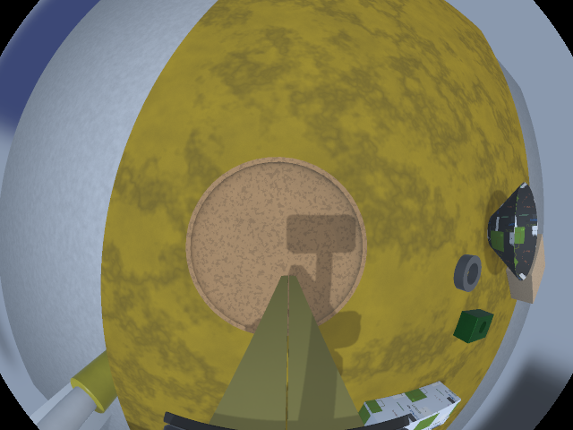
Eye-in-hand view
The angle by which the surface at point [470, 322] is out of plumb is 1 degree.
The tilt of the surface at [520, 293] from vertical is 0 degrees.
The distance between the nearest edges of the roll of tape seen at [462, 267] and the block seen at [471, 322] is 0.043 m.
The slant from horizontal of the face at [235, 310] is 24 degrees.
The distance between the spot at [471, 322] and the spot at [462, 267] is 0.099 m.
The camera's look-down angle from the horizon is 84 degrees.
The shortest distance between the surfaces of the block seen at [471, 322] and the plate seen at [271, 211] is 0.227 m.
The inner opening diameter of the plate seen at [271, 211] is 0.160 m.
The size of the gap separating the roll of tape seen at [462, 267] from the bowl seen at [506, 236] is 0.042 m.
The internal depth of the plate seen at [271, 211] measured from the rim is 0.012 m.
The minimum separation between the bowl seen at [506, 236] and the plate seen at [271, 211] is 0.223 m.
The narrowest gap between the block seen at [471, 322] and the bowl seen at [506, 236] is 0.074 m.
